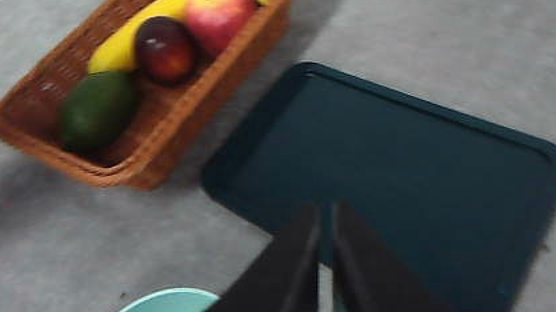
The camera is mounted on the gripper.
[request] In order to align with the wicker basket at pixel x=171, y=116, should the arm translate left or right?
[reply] left
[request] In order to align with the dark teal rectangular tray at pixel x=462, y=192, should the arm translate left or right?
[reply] right
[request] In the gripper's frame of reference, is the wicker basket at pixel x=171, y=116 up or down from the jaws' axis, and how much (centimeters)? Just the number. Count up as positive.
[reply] -13.9
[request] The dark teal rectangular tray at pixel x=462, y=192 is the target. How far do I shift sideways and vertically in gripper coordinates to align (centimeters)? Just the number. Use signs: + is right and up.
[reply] [10.6, -17.5]
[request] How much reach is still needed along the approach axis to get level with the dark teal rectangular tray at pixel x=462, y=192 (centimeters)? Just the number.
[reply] 29.0
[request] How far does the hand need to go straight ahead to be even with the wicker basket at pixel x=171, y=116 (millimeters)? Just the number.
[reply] 351
